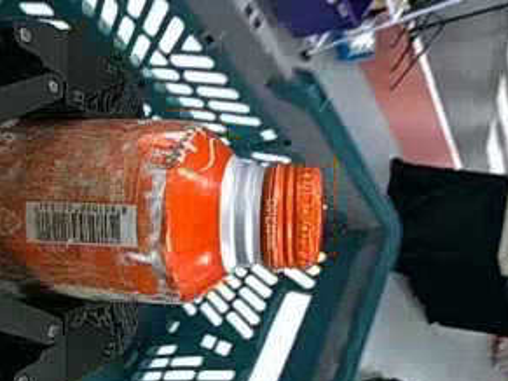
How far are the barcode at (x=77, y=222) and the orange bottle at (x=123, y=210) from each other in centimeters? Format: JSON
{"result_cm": 1.7}

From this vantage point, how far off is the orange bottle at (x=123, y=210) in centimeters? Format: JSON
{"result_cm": 11.8}

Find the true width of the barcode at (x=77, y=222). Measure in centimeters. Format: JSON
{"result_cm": 1.3}

